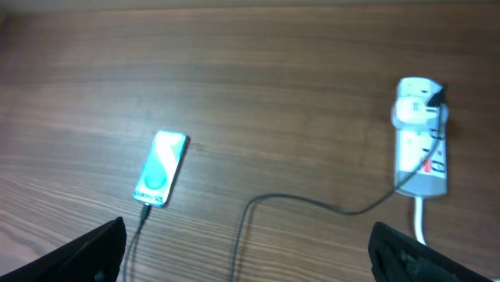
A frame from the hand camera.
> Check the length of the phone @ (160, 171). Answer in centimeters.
14.4
